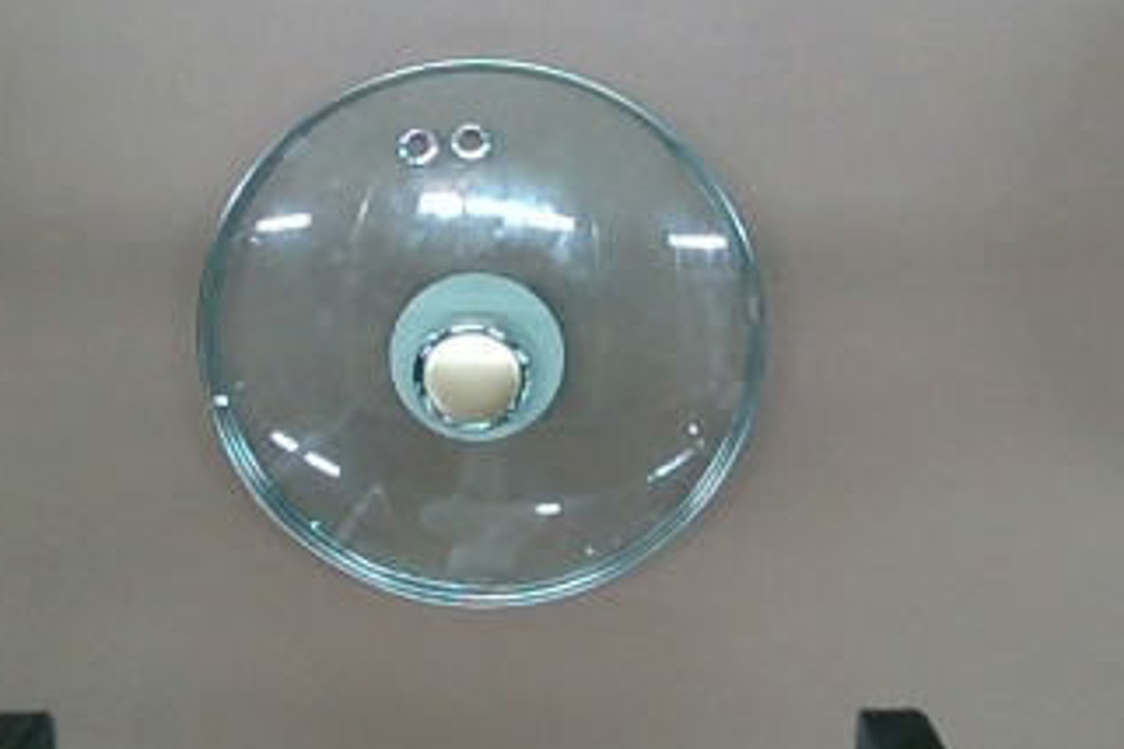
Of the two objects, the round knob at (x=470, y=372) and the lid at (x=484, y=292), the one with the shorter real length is the round knob.
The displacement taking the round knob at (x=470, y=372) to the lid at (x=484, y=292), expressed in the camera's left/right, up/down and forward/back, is 4 millimeters right, 31 millimeters up and 24 millimeters forward.
